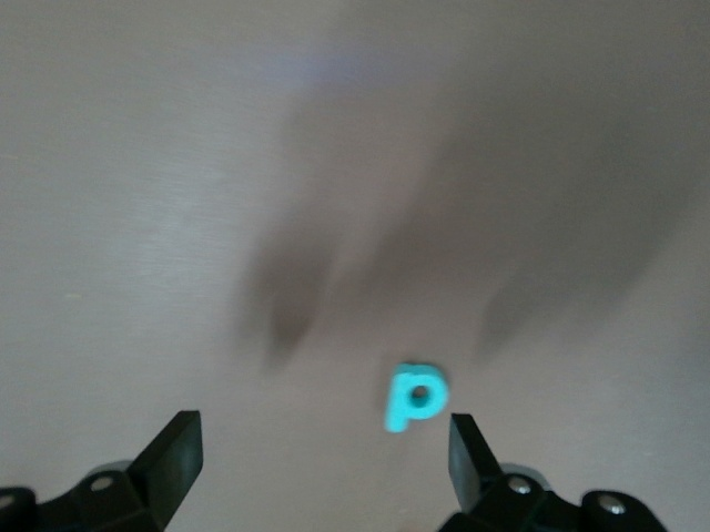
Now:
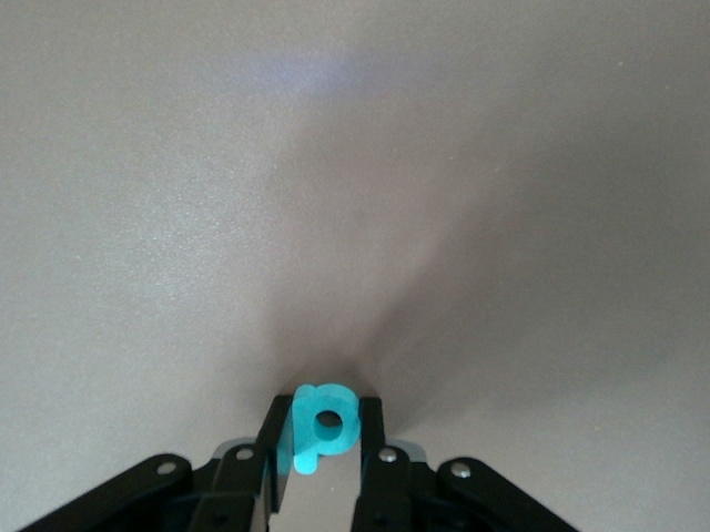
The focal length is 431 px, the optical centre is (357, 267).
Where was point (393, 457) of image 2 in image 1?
on the gripper
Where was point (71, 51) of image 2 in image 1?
[176, 136]
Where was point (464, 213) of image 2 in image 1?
[499, 224]
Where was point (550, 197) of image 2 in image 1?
[566, 204]
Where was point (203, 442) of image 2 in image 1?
[307, 426]
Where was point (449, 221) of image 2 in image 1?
[488, 232]
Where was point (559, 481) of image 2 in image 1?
[589, 420]
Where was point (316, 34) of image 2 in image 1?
[371, 100]
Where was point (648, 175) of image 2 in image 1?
[641, 178]
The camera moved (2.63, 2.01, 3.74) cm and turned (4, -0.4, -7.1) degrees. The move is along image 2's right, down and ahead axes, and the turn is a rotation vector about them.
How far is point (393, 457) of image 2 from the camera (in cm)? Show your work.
Match in image 1: it moves with the camera, so can't triangulate
Estimated depth ~ 11.6 cm
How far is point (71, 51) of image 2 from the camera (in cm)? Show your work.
Match in image 1: (176, 136)
Lens distortion: small
Corrected for the turn = (176, 136) rotated by (-4, 0.4, 7.1) degrees = (198, 148)
Parallax in x = 198 - 71 = 127 px
Pixels from centre = 198 - 357 = -159 px
Depth = (focal length * move right - pixels from centre * move ahead) / parallax = (431 * 2.63 - (-159) * 3.74) / 127 = (1133.53 - (-594.66)) / 127 = 1728.19 / 127 = 13.6 cm
